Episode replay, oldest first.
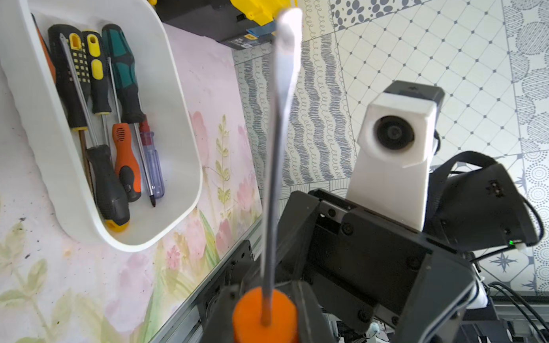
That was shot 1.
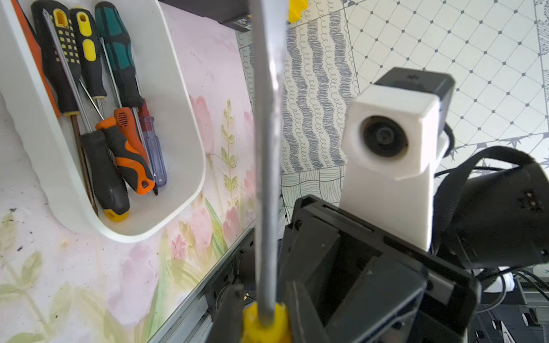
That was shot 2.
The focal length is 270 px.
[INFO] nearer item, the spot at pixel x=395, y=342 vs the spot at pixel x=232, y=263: spot at pixel x=395, y=342
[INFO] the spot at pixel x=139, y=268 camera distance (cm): 31
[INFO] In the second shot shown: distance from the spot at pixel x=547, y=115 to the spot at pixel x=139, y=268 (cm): 78
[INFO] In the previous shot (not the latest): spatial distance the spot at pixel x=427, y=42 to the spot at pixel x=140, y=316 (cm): 73
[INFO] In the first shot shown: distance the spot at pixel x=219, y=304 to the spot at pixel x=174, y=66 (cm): 31
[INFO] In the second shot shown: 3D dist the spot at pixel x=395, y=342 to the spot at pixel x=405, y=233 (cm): 5
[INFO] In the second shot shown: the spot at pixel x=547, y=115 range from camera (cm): 55
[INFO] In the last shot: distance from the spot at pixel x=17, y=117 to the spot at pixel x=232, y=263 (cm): 35
